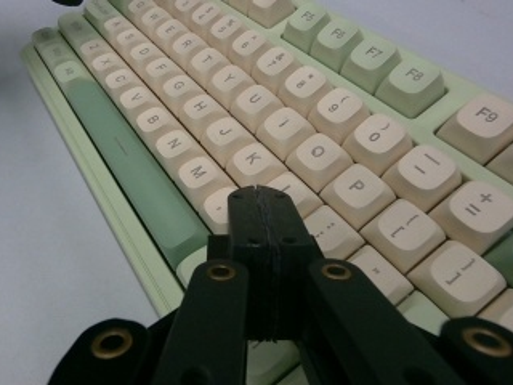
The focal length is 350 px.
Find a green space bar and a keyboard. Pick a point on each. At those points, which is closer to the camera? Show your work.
Green space bar: pixel (175, 226), depth ≈ 12.3 cm
Keyboard: pixel (212, 97), depth ≈ 16.1 cm
Compare the depths: 12.3 < 16.1
Answer: green space bar
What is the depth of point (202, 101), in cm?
15.1
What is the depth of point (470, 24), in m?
0.19
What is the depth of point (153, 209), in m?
0.13
